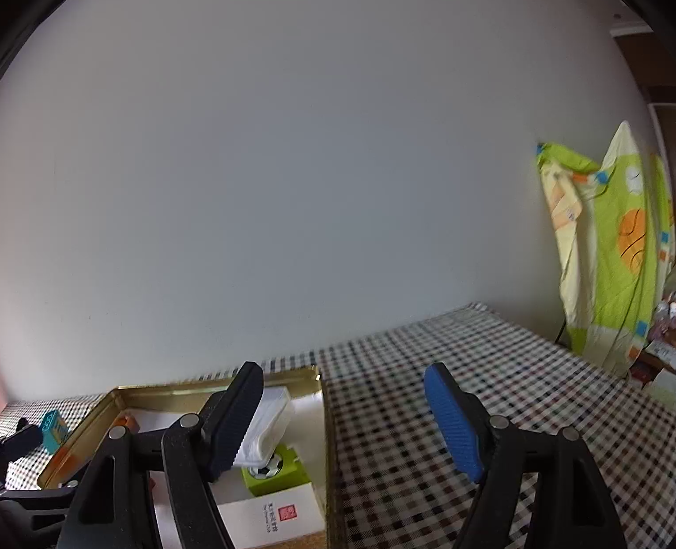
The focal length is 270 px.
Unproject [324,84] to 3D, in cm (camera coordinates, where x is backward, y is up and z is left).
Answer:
(-31.2, 26.7, 1.9)

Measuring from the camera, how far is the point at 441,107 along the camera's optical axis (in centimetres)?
35.7

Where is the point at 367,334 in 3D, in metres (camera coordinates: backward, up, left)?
(-0.391, -0.088, -0.043)

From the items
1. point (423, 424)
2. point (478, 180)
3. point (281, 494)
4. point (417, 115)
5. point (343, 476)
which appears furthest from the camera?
point (478, 180)

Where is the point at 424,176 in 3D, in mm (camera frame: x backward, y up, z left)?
(-371, 148, -127)

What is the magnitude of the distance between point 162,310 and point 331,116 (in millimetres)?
352

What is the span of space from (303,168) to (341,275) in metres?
0.152

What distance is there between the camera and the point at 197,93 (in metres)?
0.274

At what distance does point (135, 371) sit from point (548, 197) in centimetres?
81.8

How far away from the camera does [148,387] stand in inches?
9.43

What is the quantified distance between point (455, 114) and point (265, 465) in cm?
51.2

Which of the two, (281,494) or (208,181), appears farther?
(208,181)

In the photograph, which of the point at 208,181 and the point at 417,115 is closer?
the point at 208,181

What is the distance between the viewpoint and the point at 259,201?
1.073 feet

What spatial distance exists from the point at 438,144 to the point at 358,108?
0.136 metres

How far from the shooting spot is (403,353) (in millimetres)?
321

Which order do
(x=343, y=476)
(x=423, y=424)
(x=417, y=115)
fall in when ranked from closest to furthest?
(x=343, y=476)
(x=423, y=424)
(x=417, y=115)

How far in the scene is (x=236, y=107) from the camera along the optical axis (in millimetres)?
293

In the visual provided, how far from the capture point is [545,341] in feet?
0.861

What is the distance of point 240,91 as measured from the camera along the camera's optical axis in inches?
11.36

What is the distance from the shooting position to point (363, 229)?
0.364 meters

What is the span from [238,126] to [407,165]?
0.240 metres

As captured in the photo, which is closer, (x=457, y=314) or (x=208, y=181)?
(x=208, y=181)
